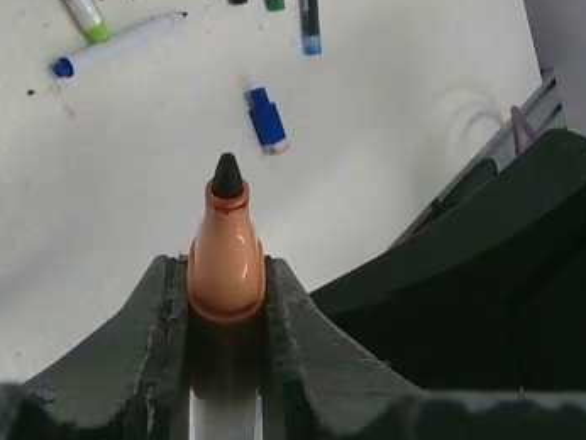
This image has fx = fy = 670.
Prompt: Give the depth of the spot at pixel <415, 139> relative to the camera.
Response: 53.1 cm.

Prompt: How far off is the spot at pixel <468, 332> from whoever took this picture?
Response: I'd estimate 18.5 cm.

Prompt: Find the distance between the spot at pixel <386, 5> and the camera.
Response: 50.1 cm, roughly.

